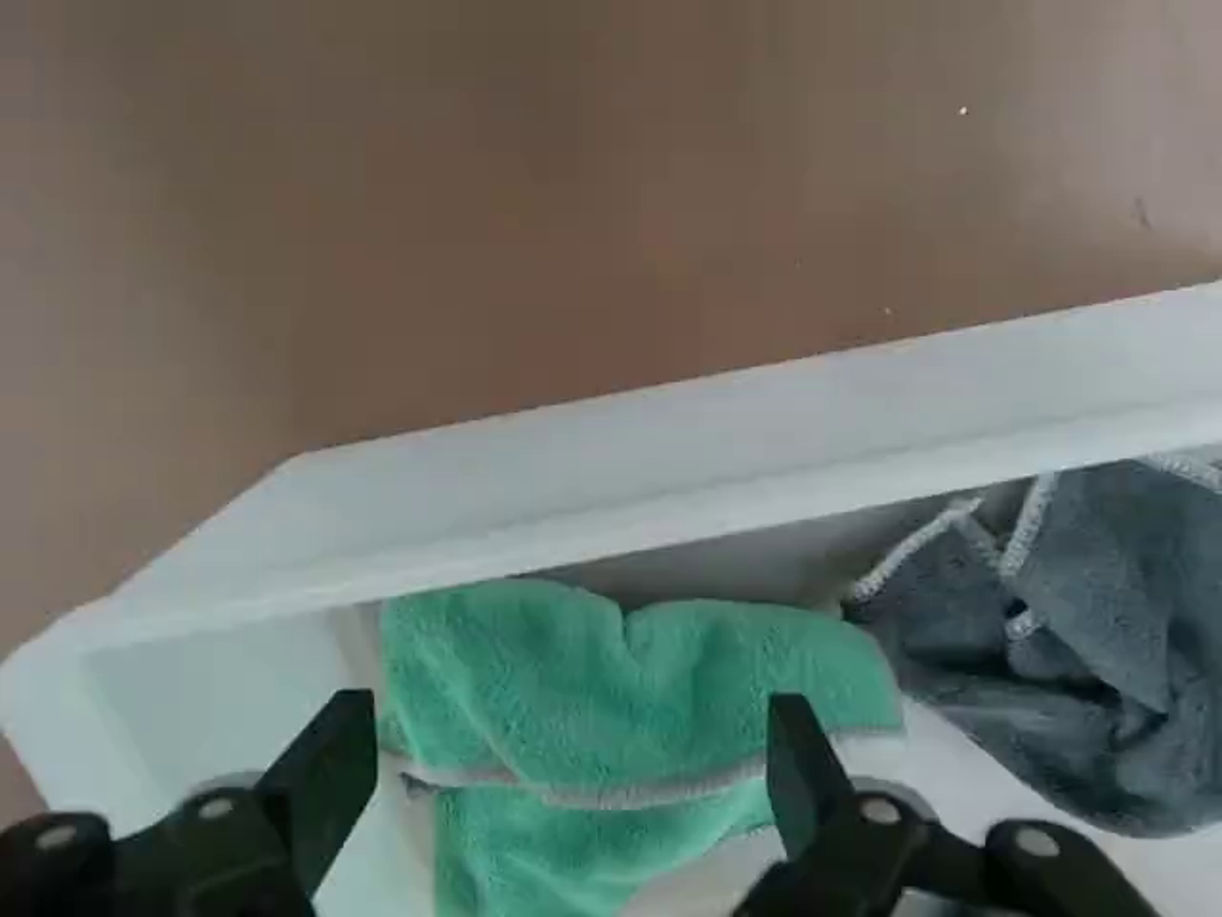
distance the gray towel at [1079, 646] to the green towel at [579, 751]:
155 millimetres
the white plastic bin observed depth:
123 millimetres
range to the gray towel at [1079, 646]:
223 millimetres
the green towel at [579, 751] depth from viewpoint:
187 millimetres
